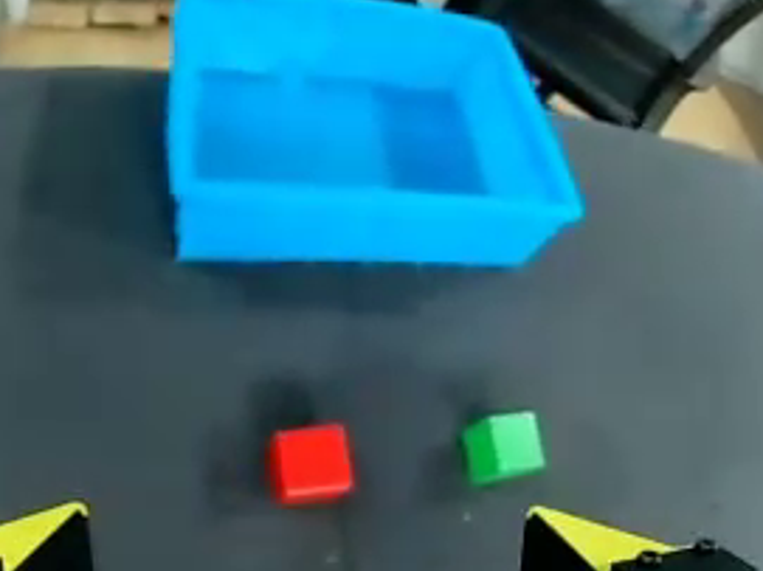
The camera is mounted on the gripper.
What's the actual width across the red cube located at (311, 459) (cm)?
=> 3.7
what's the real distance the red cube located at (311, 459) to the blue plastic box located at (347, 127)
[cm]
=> 23.2
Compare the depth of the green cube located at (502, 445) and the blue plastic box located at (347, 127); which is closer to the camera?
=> green cube
